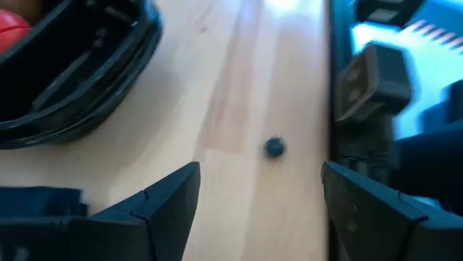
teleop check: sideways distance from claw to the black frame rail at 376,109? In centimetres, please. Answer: Right by 8.0 centimetres
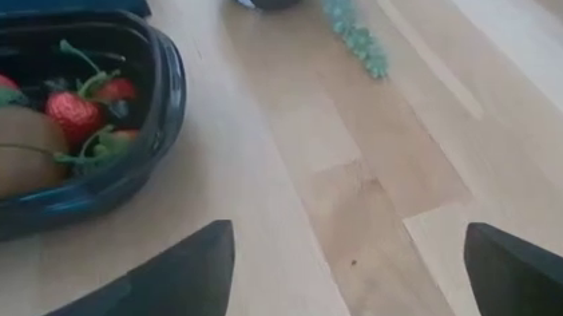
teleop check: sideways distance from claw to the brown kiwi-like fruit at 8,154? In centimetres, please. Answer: Left by 15.7 centimetres
